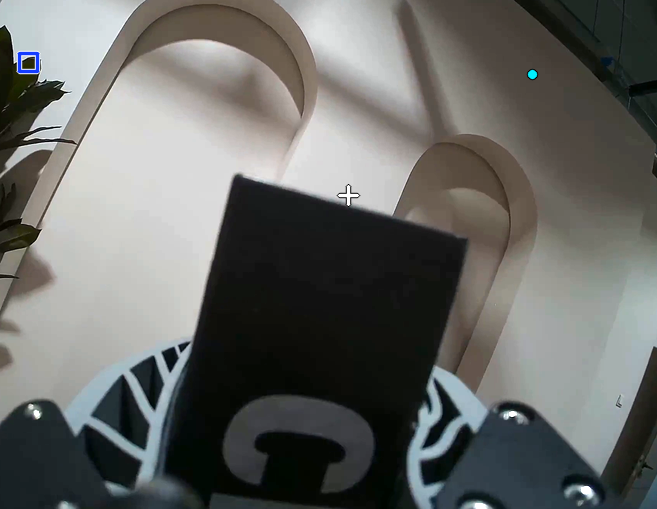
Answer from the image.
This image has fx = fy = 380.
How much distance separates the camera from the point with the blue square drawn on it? 2.8 ft
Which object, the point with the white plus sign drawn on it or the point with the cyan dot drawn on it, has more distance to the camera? the point with the cyan dot drawn on it
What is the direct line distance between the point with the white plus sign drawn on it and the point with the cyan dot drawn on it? 4.0 ft
